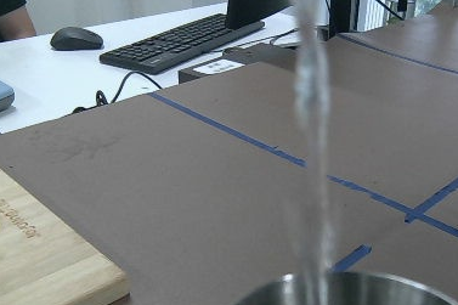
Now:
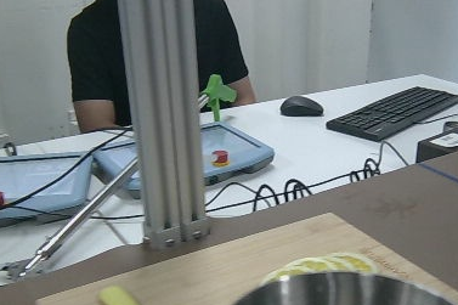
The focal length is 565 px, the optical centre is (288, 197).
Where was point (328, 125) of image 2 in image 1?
[101, 59]
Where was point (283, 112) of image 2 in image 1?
[54, 46]
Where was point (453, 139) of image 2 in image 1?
[220, 65]
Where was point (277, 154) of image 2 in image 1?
[23, 94]
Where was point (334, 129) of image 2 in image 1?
[107, 62]
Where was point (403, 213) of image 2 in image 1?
[95, 152]
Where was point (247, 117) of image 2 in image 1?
[8, 53]
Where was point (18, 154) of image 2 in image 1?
out of view
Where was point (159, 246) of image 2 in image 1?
out of view
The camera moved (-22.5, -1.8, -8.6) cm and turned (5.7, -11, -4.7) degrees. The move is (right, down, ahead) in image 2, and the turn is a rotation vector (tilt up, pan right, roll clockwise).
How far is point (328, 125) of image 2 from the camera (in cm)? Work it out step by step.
Match in image 1: (101, 59)
Lens distortion: small
With the camera's turn undone = (101, 59) rotated by (-5.7, 11, 4.7) degrees = (227, 112)
Shift in x = 227 - 328 = -101 px
Pixels from centre = 227 - 288 = -61 px
Depth = (focal length * move right - pixels from centre * move ahead) / shift = (565 * (-22.5) - (-61) * (-8.6)) / (-101) = (-12712.5 - 524.6) / (-101) = -13237.1 / (-101) = 131.1 cm
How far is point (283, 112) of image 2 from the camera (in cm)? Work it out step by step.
Match in image 1: (54, 46)
Lens distortion: small
With the camera's turn undone = (54, 46) rotated by (-5.7, 11, 4.7) degrees = (186, 99)
Shift in x = 186 - 283 = -97 px
Pixels from centre = 186 - 288 = -102 px
Depth = (focal length * move right - pixels from centre * move ahead) / shift = (565 * (-22.5) - (-102) * (-8.6)) / (-97) = (-12712.5 - 877.2) / (-97) = -13589.7 / (-97) = 140.1 cm
